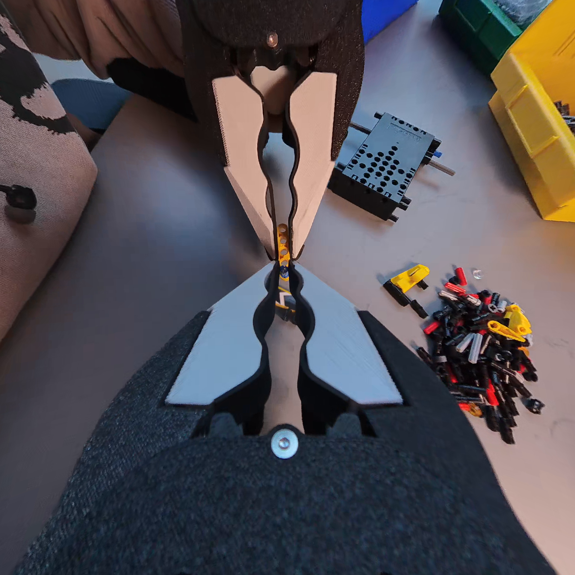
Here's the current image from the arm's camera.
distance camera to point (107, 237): 19.1 cm.
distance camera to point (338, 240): 21.3 cm.
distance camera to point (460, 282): 20.7 cm.
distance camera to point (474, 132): 29.2 cm.
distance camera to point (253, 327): 8.8 cm.
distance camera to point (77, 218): 18.0 cm.
